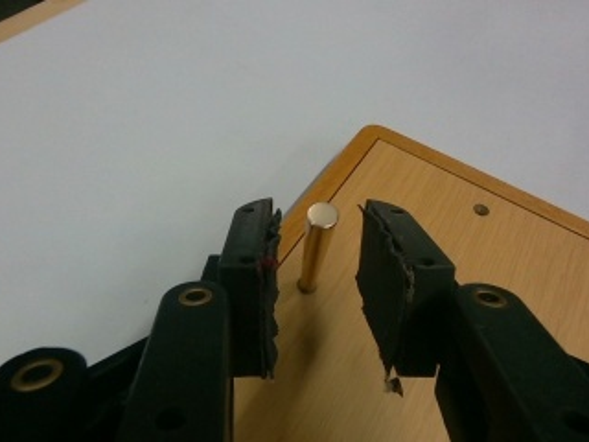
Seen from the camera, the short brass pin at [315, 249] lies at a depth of 10.2 centimeters.
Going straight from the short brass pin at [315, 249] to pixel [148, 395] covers 6.0 centimeters.
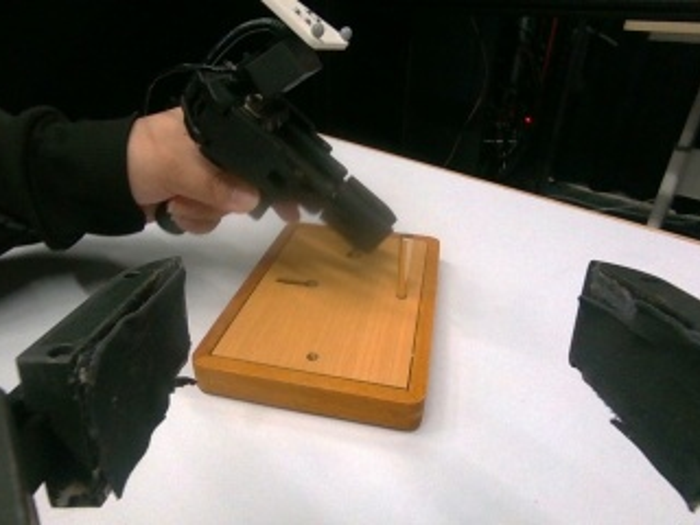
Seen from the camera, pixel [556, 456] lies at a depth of 22.3 centimeters.
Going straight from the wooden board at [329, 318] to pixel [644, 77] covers 195.3 centimeters.
